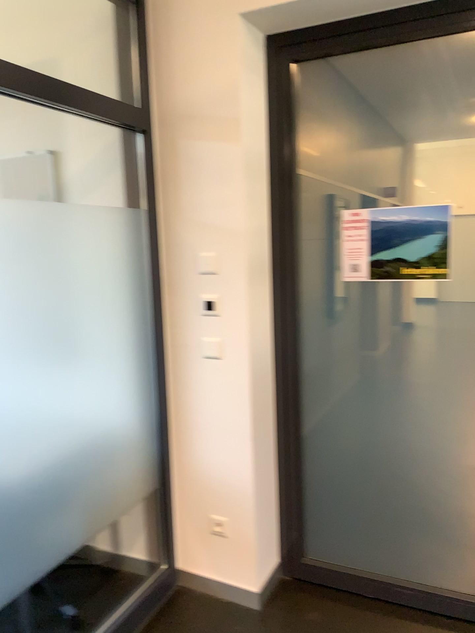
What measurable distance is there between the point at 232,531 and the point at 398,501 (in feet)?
4.39

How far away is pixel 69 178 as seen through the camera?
2.40 meters

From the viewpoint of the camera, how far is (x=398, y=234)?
2.11 meters

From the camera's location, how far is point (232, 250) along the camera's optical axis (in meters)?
2.12

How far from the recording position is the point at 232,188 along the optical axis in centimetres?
209

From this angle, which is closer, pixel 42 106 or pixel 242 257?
pixel 42 106

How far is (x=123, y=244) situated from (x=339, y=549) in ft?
6.12

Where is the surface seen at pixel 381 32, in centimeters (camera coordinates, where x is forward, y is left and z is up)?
(202, -55, 106)

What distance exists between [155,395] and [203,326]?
41 cm

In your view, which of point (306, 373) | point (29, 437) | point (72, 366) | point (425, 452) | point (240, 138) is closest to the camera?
point (29, 437)

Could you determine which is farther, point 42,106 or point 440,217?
point 440,217

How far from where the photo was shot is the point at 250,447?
90.1 inches

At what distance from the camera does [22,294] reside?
65.7 inches

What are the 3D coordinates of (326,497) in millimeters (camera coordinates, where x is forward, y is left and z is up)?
(3240, -553, -1151)

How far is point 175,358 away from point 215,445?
0.41 metres

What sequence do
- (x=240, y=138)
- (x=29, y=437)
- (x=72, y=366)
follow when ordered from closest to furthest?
(x=29, y=437), (x=72, y=366), (x=240, y=138)

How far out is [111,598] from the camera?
2.21 meters

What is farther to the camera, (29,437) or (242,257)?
(242,257)

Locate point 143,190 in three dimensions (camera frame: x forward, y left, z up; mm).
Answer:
(2236, 394, 505)

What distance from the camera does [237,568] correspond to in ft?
7.54

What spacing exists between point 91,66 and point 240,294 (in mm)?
1172

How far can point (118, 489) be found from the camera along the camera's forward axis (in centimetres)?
229

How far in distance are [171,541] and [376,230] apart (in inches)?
66.4
